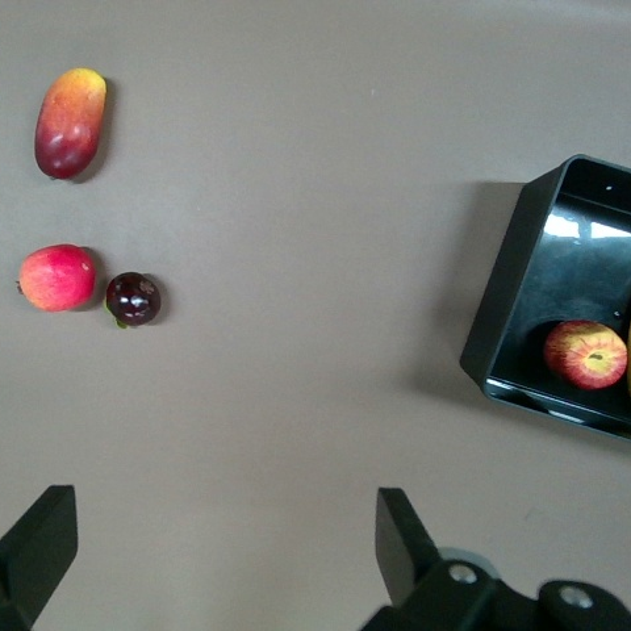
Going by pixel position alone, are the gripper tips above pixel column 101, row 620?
Yes.
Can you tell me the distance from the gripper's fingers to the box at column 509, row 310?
16.5 inches.
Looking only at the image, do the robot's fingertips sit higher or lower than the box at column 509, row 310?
Lower.
